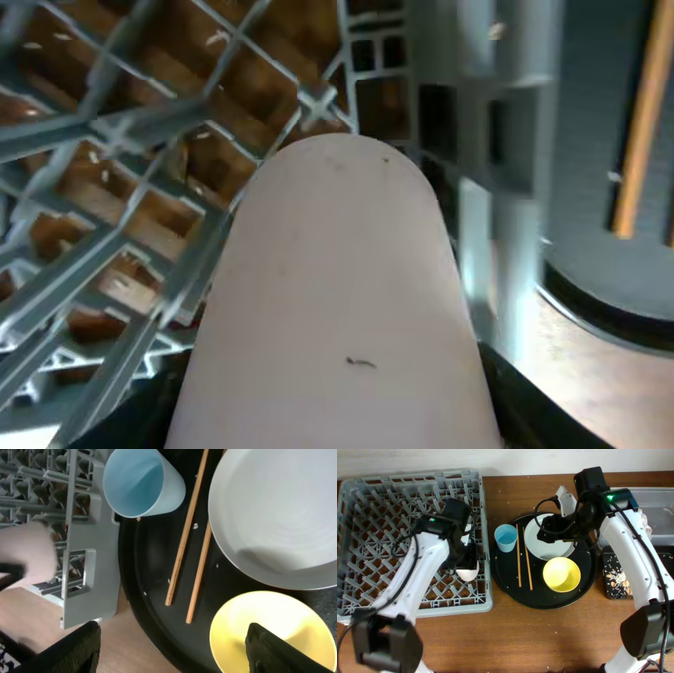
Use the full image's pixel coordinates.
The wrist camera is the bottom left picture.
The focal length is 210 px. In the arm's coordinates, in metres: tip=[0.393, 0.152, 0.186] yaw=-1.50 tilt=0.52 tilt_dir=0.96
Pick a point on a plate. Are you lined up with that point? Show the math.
Plate: pixel (297, 511)
Spot straight below the gripper: (233, 568)
Offset right in the picture ≈ 0.067 m
Offset up in the picture ≈ 0.068 m
Picture right, in the arm's axes = (cos(yaw), sin(yaw)) = (cos(-1.50), sin(-1.50)) = (0.071, -0.997)
Picture up, in the arm's axes = (-sin(yaw), cos(yaw)) = (0.997, 0.071)
Move = offset right × picture right + offset up × picture up = 0.067 × (0.071, -0.997) + 0.068 × (0.997, 0.071) = (0.073, -0.062) m
New position = tip + move = (0.393, 0.152) + (0.073, -0.062) = (0.466, 0.090) m
Length of the move = √(0.073² + (-0.062)²) = 0.096 m
Lined up (within 0.02 m)? 0.096 ≥ 0.02, so no
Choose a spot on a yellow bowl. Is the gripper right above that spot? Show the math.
Yellow bowl: pixel (275, 613)
Spot straight below the gripper: (233, 568)
Offset right in the picture ≈ 0.051 m
Offset up in the picture ≈ -0.049 m
Picture right, in the arm's axes = (cos(yaw), sin(yaw)) = (cos(-1.50), sin(-1.50)) = (0.071, -0.997)
Picture up, in the arm's axes = (-sin(yaw), cos(yaw)) = (0.997, 0.071)
Move = offset right × picture right + offset up × picture up = 0.051 × (0.071, -0.997) + (-0.049) × (0.997, 0.071) = (-0.045, -0.054) m
New position = tip + move = (0.393, 0.152) + (-0.045, -0.054) = (0.348, 0.098) m
Length of the move = √((-0.045)² + (-0.054)²) = 0.070 m
Lined up (within 0.02 m)? 0.070 ≥ 0.02, so no
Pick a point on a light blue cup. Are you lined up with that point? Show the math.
Light blue cup: pixel (138, 478)
Spot straight below the gripper: (233, 568)
Offset right in the picture ≈ -0.106 m
Offset up in the picture ≈ 0.108 m
Picture right, in the arm's axes = (cos(yaw), sin(yaw)) = (cos(-1.50), sin(-1.50)) = (0.071, -0.997)
Picture up, in the arm's axes = (-sin(yaw), cos(yaw)) = (0.997, 0.071)
Move = offset right × picture right + offset up × picture up = -0.106 × (0.071, -0.997) + 0.108 × (0.997, 0.071) = (0.100, 0.113) m
New position = tip + move = (0.393, 0.152) + (0.100, 0.113) = (0.493, 0.265) m
Length of the move = √(0.100² + 0.113²) = 0.151 m
Lined up (within 0.02 m)? 0.151 ≥ 0.02, so no
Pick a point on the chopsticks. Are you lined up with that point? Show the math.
Chopsticks: pixel (185, 536)
Spot straight below the gripper: (233, 568)
Offset right in the picture ≈ -0.064 m
Offset up in the picture ≈ 0.040 m
Picture right, in the arm's axes = (cos(yaw), sin(yaw)) = (cos(-1.50), sin(-1.50)) = (0.071, -0.997)
Picture up, in the arm's axes = (-sin(yaw), cos(yaw)) = (0.997, 0.071)
Move = offset right × picture right + offset up × picture up = -0.064 × (0.071, -0.997) + 0.040 × (0.997, 0.071) = (0.035, 0.067) m
New position = tip + move = (0.393, 0.152) + (0.035, 0.067) = (0.428, 0.219) m
Length of the move = √(0.035² + 0.067²) = 0.076 m
Lined up (within 0.02 m)? 0.076 ≥ 0.02, so no
